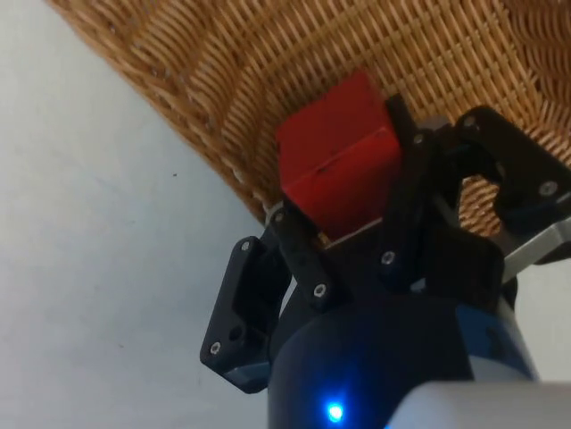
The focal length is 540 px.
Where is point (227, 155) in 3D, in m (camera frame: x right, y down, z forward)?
(-0.029, -0.033, 0.264)

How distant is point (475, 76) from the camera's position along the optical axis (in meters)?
0.300

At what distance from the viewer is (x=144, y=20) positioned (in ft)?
0.794

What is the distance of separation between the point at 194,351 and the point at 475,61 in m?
0.316

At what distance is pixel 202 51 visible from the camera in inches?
10.42

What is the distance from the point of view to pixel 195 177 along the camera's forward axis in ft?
1.133

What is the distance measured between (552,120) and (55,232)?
1.046 feet

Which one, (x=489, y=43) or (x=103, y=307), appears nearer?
(x=489, y=43)

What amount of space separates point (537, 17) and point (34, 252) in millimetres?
337

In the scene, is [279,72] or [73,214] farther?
[73,214]

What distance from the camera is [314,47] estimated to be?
28.2 cm

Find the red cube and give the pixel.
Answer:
(337, 155)

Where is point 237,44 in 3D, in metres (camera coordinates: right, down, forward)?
(-0.025, -0.092, 0.279)

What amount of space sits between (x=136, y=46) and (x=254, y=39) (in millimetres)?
66

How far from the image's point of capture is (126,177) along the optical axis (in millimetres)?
342

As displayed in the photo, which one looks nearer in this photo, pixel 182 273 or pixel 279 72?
pixel 279 72

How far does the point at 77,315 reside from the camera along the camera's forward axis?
0.421m

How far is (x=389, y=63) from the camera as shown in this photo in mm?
291
